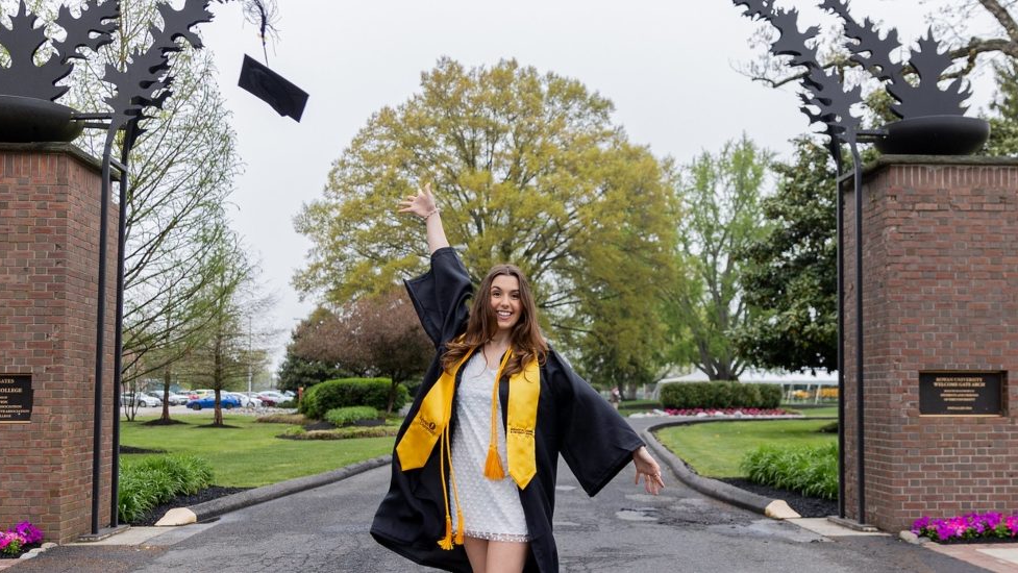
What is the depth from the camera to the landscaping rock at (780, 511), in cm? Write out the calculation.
Opposite edges: (765, 511), (801, 515)
Actual size across the view ≈ 36.5 cm
Size in the image = √((801 − 765)² + (515 − 511)²) = 36 px
Focal length ≈ 960 px
Depth = focal length × actual size / size in the image = 960 × 36.5 / 36 = 973.3 cm
